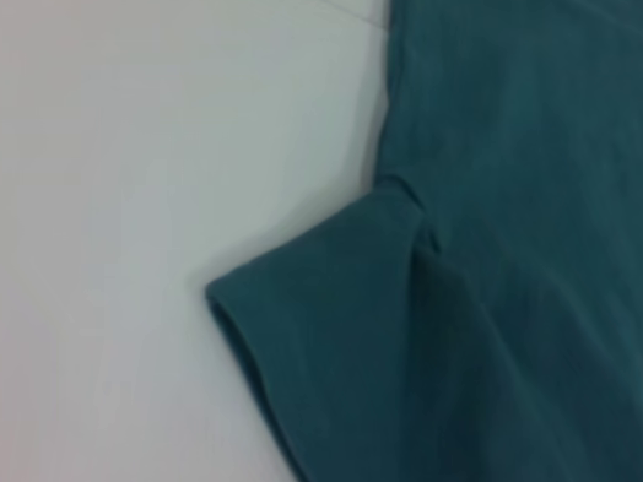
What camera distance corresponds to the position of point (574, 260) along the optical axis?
0.29 m

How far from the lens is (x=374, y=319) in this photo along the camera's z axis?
22.7 centimetres

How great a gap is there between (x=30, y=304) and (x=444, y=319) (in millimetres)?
122

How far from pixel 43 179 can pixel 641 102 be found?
0.955ft

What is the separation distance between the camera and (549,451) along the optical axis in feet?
0.74

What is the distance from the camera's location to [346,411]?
207 millimetres

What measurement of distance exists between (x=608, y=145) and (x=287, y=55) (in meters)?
0.16

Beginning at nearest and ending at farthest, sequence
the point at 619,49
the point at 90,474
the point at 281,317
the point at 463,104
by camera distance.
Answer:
the point at 90,474 → the point at 281,317 → the point at 463,104 → the point at 619,49

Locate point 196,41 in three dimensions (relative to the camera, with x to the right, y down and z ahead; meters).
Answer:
(-0.042, -0.067, 0.252)

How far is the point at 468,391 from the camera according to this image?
22.4 cm

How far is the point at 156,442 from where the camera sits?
0.589 feet

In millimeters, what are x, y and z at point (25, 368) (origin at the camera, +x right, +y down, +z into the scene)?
(-69, 30, 174)

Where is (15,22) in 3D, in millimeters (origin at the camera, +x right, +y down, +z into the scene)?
(-90, -64, 220)

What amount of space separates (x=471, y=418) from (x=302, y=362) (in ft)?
0.18

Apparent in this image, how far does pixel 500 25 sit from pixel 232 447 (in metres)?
0.24

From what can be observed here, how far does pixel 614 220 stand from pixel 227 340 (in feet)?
0.61

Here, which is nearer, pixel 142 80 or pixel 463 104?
pixel 142 80

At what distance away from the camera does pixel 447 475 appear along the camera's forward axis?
0.21 m

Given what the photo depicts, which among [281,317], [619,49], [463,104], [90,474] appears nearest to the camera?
[90,474]

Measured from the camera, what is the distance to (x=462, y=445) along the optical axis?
215mm

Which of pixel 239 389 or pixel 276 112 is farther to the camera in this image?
pixel 276 112

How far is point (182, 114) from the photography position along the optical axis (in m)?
0.23

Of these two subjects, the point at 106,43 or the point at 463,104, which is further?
the point at 463,104
